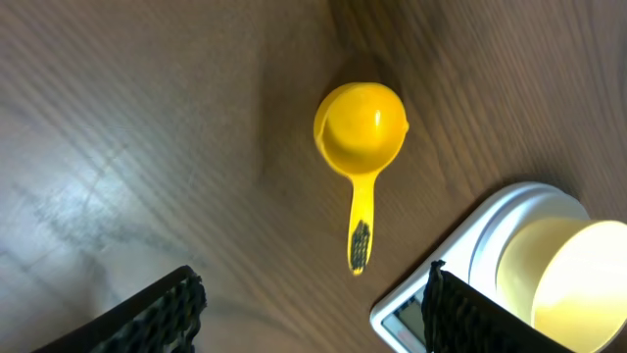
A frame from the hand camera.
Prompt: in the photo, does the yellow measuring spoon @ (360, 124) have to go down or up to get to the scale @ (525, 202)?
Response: down

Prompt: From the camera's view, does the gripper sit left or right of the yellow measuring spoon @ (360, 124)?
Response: left

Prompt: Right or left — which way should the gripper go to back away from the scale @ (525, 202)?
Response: left

